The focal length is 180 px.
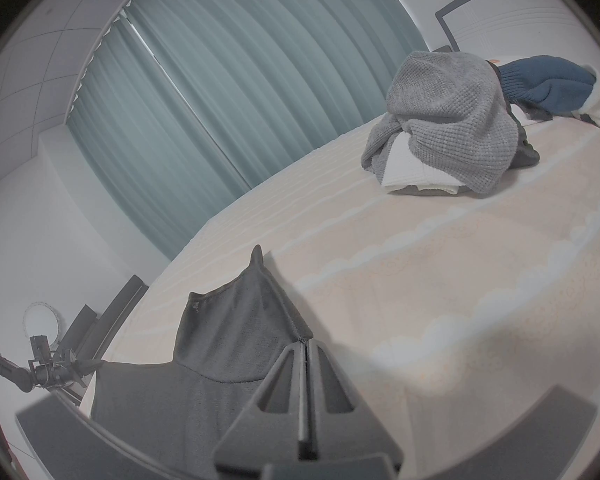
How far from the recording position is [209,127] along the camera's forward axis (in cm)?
120.0

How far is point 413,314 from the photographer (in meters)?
0.084

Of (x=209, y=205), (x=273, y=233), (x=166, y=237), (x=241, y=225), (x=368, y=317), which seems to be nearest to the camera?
(x=368, y=317)

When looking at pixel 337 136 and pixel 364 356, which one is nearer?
pixel 364 356

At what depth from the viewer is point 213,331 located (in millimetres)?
155

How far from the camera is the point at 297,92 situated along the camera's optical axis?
3.360ft

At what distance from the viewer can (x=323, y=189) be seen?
31.9 cm

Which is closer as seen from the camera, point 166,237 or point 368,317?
point 368,317

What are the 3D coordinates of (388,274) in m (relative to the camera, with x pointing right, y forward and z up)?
(0.060, 0.113, -0.023)

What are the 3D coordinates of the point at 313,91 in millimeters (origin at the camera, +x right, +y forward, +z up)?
(87, 1014, 989)

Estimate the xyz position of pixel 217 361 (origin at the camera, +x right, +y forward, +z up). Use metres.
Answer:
(-0.067, 0.121, -0.098)

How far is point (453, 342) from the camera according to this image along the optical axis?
0.198 ft

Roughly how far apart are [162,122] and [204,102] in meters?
0.445

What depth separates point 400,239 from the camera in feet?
0.425

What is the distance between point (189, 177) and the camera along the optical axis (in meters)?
1.449

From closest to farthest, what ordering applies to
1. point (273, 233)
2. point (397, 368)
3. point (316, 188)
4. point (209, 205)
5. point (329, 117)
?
point (397, 368), point (273, 233), point (316, 188), point (329, 117), point (209, 205)

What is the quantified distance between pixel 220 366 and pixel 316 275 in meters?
0.109

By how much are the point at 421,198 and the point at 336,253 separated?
9.7 centimetres

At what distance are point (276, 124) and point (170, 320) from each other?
1.307 m

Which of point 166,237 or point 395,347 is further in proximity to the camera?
point 166,237

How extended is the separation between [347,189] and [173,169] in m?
1.788

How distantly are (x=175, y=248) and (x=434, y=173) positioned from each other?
8.297ft

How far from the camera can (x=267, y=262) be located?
0.223 metres
